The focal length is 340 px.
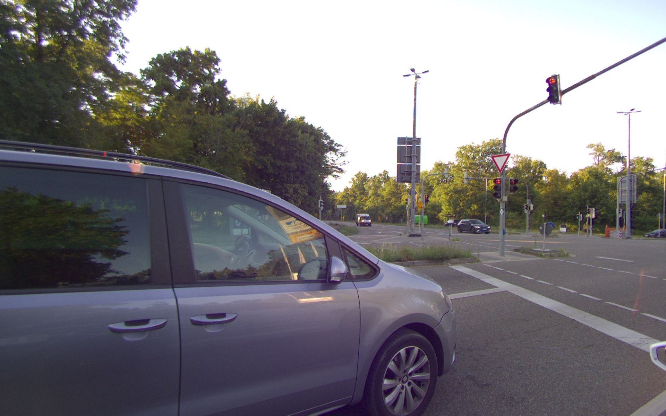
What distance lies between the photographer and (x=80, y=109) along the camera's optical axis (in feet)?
57.4

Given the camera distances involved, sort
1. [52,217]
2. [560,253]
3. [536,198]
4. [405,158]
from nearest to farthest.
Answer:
[52,217] < [560,253] < [405,158] < [536,198]

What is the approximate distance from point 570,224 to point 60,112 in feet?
219

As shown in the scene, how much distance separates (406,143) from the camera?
3205 cm

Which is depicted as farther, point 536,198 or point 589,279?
point 536,198

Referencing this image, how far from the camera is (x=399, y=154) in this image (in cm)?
3203

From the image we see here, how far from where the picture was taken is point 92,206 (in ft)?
5.27

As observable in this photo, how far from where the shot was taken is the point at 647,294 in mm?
6689

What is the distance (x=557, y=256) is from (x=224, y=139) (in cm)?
2256

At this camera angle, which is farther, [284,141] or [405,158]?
[284,141]

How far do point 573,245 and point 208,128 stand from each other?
83.5ft

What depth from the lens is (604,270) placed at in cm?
970

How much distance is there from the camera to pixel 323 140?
63.0m

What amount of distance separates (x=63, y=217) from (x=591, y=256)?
16119 millimetres

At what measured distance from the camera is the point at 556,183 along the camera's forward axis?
65.9m

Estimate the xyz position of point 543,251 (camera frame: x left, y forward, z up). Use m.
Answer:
(-8.47, 13.93, -1.59)

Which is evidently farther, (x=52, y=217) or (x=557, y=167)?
(x=557, y=167)

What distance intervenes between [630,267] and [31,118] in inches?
1072

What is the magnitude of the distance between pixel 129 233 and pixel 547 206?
238 feet

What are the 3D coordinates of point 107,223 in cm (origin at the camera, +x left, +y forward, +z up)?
(106, 159, -6)

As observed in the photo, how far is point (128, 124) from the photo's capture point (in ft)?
144

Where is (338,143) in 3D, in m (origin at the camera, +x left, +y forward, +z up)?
(-0.59, 66.96, 12.60)

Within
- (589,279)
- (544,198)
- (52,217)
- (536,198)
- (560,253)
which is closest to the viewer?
(52,217)
